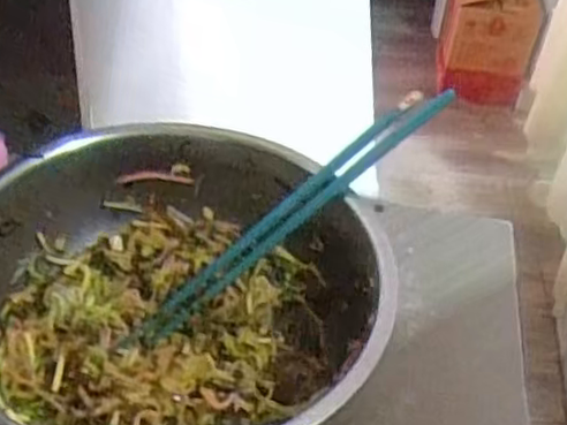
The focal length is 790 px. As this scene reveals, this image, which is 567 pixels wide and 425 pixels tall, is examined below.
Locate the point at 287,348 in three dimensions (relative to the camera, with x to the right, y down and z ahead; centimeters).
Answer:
(0.2, 7.5, 43.5)

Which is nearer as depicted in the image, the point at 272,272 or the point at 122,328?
the point at 122,328

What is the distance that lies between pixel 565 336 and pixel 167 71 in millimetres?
989

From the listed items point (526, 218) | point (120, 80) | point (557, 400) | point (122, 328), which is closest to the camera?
point (122, 328)

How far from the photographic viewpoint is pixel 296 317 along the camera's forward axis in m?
0.447

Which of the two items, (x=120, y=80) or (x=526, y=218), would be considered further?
(x=526, y=218)

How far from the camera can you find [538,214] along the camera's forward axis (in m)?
2.094

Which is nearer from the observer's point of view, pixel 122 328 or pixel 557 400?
pixel 122 328

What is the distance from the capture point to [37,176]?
437 millimetres

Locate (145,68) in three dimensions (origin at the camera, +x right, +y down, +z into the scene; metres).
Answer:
(-0.211, -0.220, 1.205)

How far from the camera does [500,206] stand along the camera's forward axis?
2.138 meters

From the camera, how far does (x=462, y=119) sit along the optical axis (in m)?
2.242

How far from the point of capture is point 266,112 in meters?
1.333

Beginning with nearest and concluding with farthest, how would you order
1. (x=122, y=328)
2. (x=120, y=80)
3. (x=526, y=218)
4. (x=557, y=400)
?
(x=122, y=328) → (x=120, y=80) → (x=557, y=400) → (x=526, y=218)

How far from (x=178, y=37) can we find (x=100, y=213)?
724 mm

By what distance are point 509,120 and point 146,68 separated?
138.0cm

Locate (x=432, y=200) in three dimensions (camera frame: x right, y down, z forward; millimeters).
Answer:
(396, -30, 2079)

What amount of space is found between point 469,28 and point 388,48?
13.18 inches

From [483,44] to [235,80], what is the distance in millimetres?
1238

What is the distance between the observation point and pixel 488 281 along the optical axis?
1.679 ft

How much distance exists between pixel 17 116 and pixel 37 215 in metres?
0.102

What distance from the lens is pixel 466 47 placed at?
222.7cm

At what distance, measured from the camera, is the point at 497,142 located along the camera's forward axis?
2.254 metres
